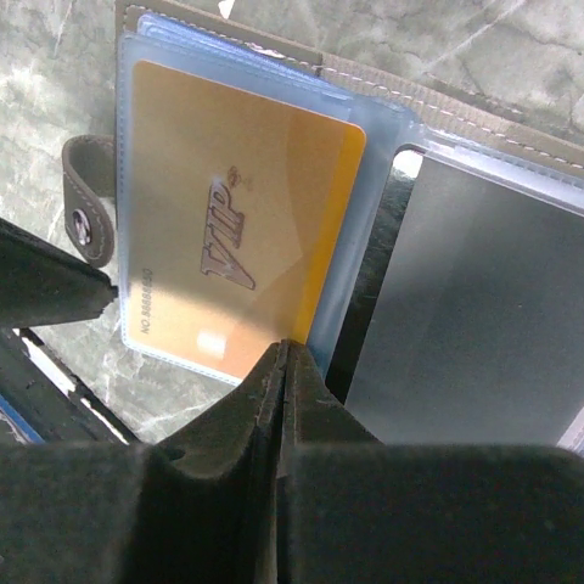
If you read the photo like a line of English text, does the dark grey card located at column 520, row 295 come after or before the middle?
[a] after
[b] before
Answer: a
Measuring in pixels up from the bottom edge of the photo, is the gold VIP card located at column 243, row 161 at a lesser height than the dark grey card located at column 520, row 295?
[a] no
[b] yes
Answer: a
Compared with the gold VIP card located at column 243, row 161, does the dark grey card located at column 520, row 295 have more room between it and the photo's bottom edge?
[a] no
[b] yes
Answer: a
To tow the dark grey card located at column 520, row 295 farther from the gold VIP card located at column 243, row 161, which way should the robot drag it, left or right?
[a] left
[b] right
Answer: b
